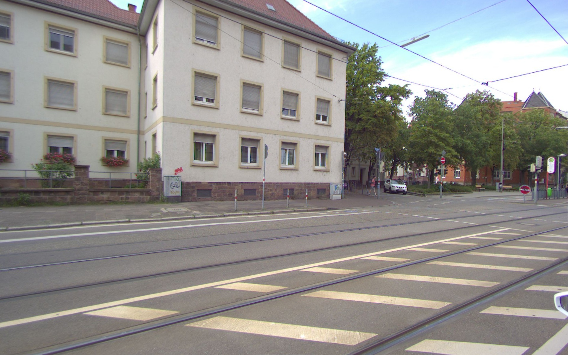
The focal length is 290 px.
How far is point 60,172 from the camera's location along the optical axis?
14162 mm

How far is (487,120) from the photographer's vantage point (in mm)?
48467

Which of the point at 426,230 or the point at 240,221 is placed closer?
the point at 426,230

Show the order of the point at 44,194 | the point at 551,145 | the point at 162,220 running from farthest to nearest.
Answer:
the point at 551,145 > the point at 44,194 > the point at 162,220

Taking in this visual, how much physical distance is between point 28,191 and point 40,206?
1.54 meters

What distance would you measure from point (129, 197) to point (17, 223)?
5196 mm

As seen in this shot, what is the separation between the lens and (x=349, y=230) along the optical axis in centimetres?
809

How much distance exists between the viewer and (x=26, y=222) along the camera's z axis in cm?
844

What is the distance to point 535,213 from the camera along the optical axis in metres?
13.1

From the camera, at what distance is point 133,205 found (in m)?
12.0

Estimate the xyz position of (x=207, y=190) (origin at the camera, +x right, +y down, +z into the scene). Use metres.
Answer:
(-4.19, 0.56, 15.53)

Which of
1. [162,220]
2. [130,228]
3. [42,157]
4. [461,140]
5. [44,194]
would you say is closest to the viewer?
[130,228]

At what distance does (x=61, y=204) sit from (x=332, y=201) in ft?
43.0

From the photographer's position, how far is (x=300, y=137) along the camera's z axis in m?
18.7

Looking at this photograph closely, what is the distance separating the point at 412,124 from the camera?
37.5 metres

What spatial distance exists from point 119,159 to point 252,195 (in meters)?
8.76

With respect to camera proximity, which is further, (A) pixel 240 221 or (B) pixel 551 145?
(B) pixel 551 145

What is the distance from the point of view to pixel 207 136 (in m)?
15.5

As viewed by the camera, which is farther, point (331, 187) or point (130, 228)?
point (331, 187)

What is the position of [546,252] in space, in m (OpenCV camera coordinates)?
(5.60, 1.50, 6.26)

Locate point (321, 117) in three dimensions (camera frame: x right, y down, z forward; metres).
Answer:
(2.82, -4.76, 23.17)

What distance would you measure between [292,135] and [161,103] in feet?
25.8

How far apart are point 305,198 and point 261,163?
11.6 feet
